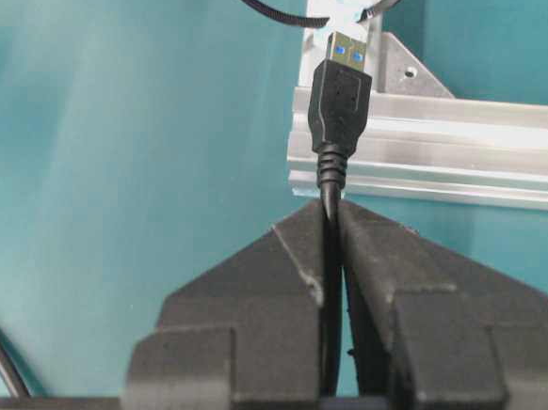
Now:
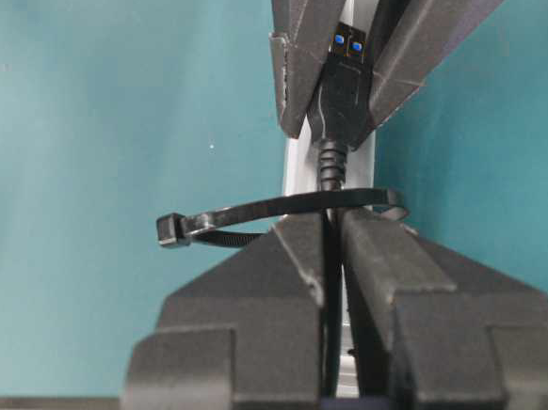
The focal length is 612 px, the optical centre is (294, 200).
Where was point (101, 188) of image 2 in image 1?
[159, 25]
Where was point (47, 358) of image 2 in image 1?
[113, 148]
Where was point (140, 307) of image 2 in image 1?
[189, 112]
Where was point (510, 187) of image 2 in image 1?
[510, 21]
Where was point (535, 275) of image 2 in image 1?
[532, 89]
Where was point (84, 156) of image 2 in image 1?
[146, 2]
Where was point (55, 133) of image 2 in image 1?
out of view
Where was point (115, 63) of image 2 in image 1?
out of view
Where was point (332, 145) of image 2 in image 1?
moved
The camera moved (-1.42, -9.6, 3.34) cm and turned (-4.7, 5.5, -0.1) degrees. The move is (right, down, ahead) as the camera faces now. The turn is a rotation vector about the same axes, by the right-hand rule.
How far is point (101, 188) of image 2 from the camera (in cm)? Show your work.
In image 1: (159, 25)
Lens distortion: small
With the camera's turn undone = (159, 25) rotated by (4.7, -5.5, 0.1) degrees = (91, -37)
Parallax in y = -37 - 188 = -225 px
Pixels from centre = -37 - 200 = -237 px
Depth = (focal length × move down - pixels from centre × move ahead) / parallax = (612 × (-9.6) - (-237) × 3.34) / (-225) = (-5875.2 - (-791.58)) / (-225) = -5083.62 / (-225) = 22.6 cm
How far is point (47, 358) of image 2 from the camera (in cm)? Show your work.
In image 1: (113, 148)
Lens distortion: small
With the camera's turn undone = (113, 148) rotated by (4.7, -5.5, 0.1) degrees = (45, 94)
Parallax in y = 94 - 358 = -264 px
Pixels from centre = 94 - 200 = -106 px
Depth = (focal length × move down - pixels from centre × move ahead) / parallax = (612 × (-9.6) - (-106) × 3.34) / (-264) = (-5875.2 - (-354.04)) / (-264) = -5521.16 / (-264) = 20.9 cm
